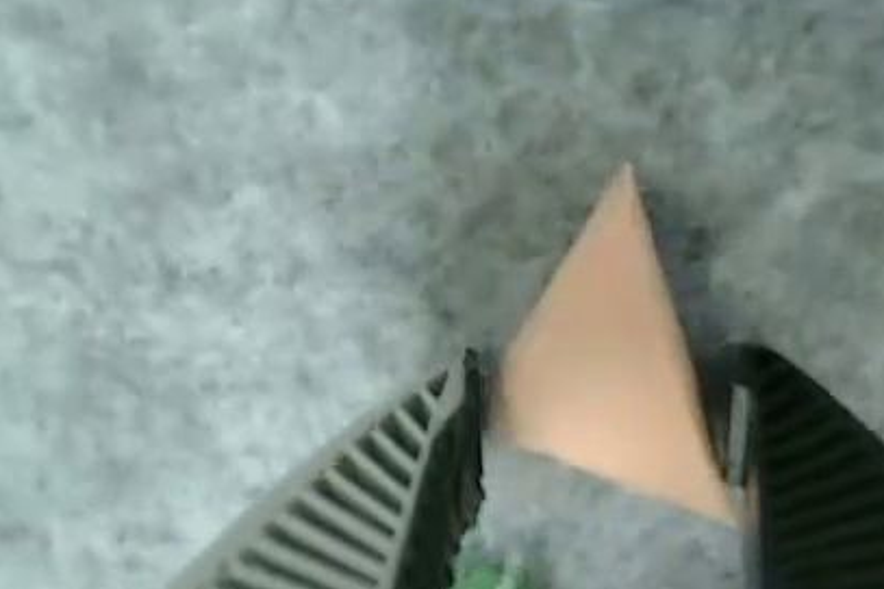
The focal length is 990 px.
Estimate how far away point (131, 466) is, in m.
0.134
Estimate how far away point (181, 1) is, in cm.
10.5
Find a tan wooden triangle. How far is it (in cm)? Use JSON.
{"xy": [609, 324], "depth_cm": 11.3}
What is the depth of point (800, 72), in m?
0.110
